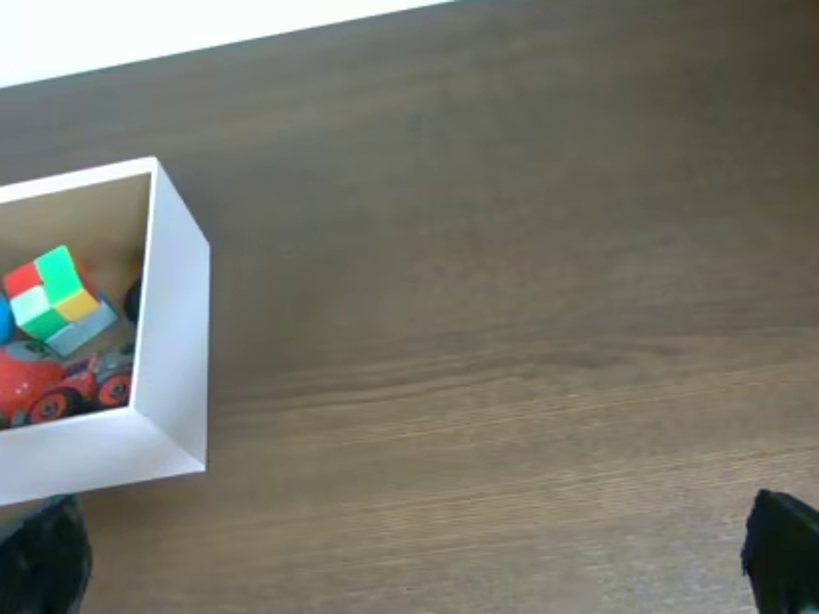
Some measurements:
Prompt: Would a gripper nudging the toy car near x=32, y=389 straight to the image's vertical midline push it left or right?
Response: right

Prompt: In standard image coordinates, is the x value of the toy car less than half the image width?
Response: yes

